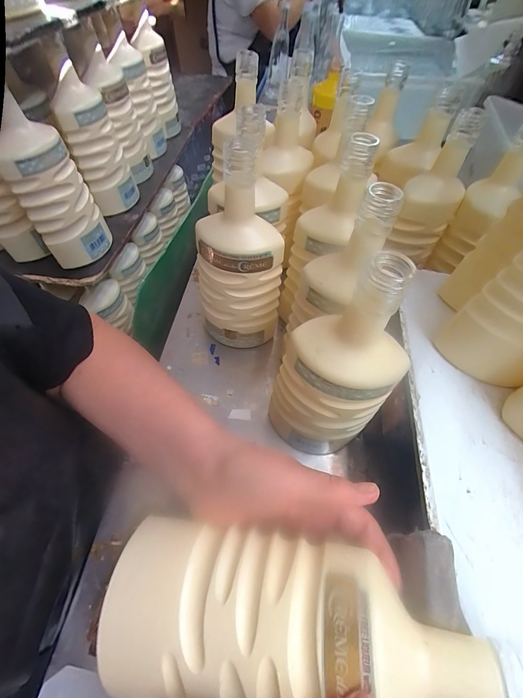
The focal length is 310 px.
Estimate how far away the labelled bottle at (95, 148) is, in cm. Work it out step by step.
Edges: (62, 65), (121, 214)
Actual size ~ 26.5 cm
Size in the image = sqrt((121 - 62)**2 + (214 - 65)**2) = 160 px
Distance = focal length * actual size / size in the image = 310 * 26.5 / 160 = 51.3 cm
